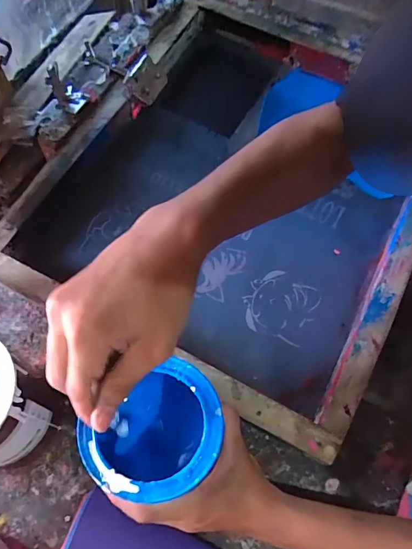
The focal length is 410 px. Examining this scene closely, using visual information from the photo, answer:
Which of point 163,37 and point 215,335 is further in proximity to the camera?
point 163,37

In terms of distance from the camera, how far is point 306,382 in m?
0.451

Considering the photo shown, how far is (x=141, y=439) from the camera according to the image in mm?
360

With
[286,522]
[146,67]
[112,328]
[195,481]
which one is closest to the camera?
[112,328]

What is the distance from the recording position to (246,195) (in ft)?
1.009

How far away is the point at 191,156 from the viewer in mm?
589

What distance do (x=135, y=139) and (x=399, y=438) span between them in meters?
0.500

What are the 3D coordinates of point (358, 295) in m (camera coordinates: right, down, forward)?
(0.185, 0.029, 0.497)

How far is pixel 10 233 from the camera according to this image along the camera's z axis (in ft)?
1.611

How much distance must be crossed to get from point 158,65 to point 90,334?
0.528m

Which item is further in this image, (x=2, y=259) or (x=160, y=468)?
(x=2, y=259)

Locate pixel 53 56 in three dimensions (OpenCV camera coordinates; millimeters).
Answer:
(-249, -347, 706)

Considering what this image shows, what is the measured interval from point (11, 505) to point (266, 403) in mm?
281

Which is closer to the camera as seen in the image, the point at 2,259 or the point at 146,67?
the point at 2,259

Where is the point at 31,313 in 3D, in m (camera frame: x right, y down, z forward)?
(-0.212, 0.049, 0.485)

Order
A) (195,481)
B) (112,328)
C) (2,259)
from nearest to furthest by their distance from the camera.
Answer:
(112,328) < (195,481) < (2,259)

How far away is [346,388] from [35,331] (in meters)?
0.357

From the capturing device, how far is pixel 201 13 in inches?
27.11

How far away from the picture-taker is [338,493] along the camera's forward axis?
394mm

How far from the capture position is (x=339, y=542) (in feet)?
1.073

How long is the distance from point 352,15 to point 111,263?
26.18 inches

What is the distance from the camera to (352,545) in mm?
326

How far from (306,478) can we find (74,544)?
0.240 meters
